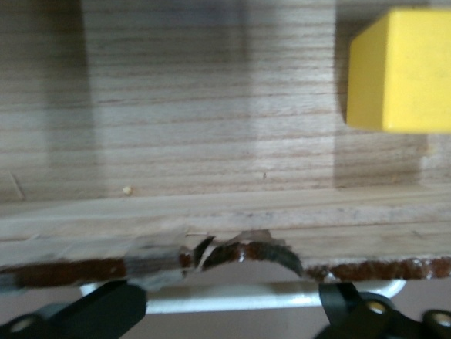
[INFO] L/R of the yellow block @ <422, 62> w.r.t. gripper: Right.
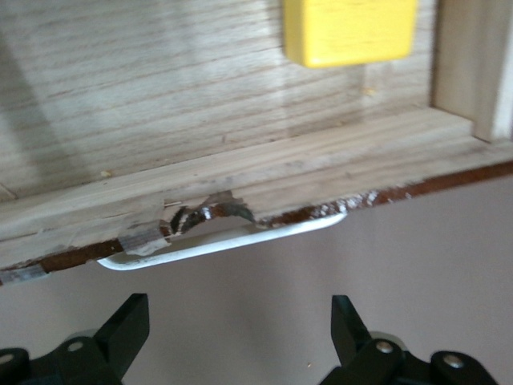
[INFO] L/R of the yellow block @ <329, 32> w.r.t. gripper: Right.
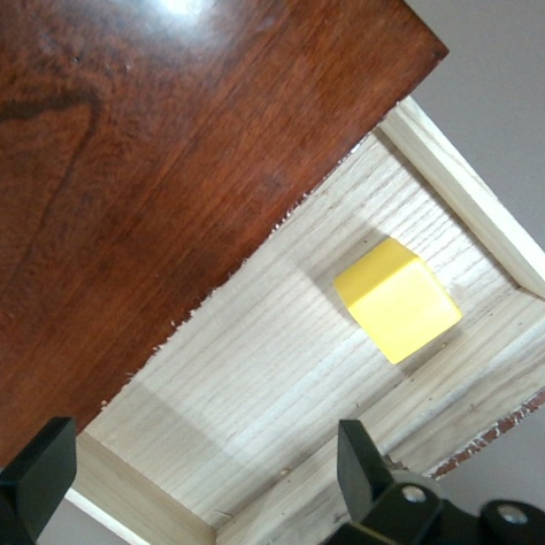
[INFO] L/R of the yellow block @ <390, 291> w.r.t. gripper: Right.
